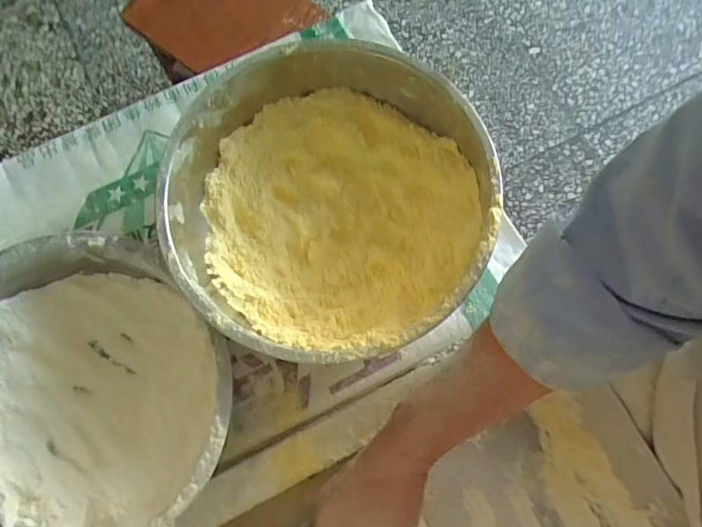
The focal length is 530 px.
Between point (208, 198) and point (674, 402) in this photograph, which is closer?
point (674, 402)

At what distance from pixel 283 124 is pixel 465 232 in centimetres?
18.9

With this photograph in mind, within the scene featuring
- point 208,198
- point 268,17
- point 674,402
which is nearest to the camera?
point 674,402

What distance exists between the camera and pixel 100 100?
1.086 meters

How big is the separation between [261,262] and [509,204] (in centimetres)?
76.5

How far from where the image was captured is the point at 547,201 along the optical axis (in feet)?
3.648

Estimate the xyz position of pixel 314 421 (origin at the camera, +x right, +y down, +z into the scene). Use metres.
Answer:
(-0.029, 0.126, 0.424)

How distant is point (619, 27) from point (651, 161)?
1145 millimetres

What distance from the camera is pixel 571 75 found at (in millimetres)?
1191

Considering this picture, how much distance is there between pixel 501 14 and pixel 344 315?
1059 mm

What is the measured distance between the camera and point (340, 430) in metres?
0.418

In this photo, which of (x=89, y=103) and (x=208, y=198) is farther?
(x=89, y=103)

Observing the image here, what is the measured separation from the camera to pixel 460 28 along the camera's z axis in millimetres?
1190

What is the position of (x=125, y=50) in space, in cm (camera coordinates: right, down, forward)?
(-46.6, -43.8, 109.3)

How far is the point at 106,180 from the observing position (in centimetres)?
48.0

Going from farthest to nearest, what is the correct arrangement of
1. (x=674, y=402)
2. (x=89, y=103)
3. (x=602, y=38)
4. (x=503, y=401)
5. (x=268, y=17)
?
(x=602, y=38), (x=89, y=103), (x=268, y=17), (x=674, y=402), (x=503, y=401)

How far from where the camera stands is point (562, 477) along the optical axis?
460mm

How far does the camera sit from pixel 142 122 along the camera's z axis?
49.6 centimetres

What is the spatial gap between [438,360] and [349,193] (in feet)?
0.551

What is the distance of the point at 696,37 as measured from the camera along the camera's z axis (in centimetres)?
120.9

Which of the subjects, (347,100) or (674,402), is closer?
(674,402)

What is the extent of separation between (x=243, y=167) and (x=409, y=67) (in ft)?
0.541

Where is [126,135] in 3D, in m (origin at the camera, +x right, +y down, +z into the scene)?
(-0.208, -0.119, 0.492)
